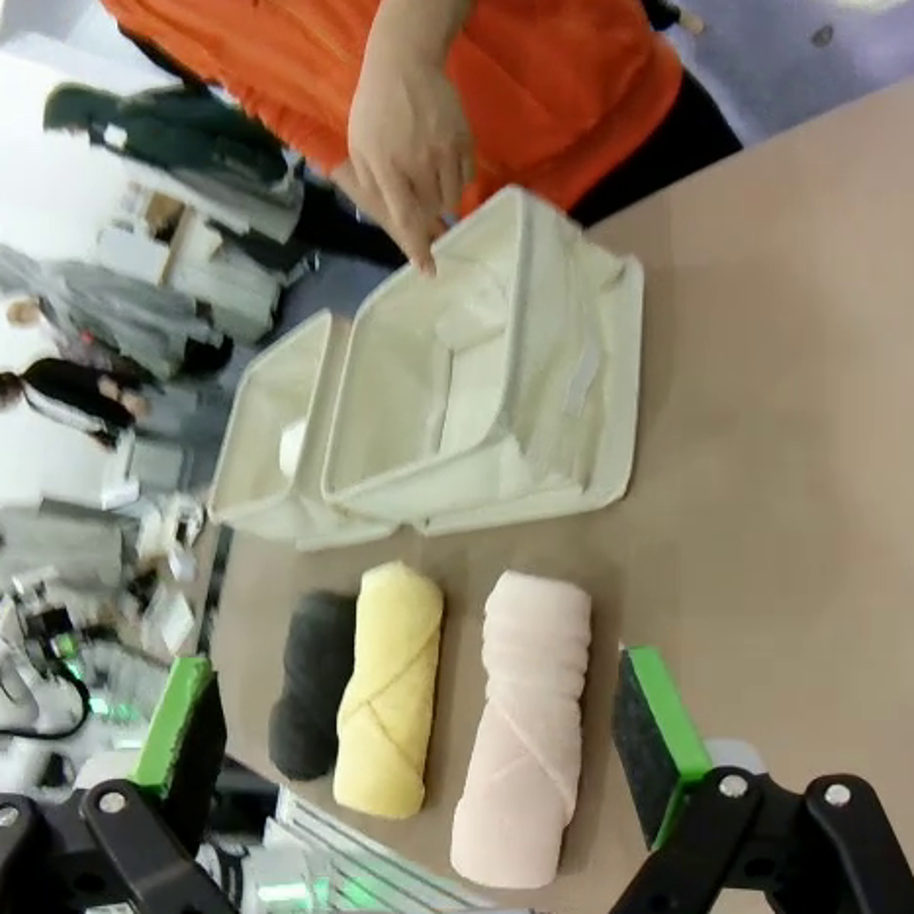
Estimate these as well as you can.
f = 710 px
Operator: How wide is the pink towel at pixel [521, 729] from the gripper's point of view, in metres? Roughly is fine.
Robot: 0.07 metres or so.
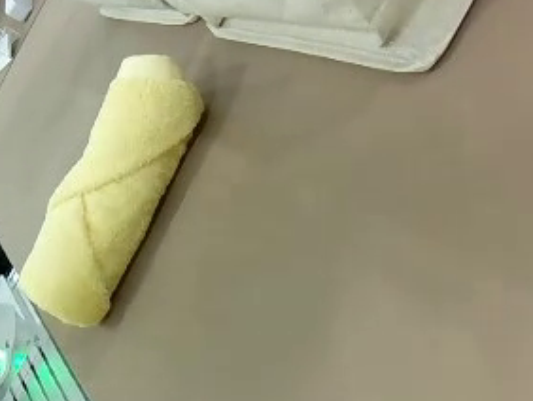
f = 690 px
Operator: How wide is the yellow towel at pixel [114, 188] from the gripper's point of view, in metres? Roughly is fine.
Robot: 0.08 metres or so.
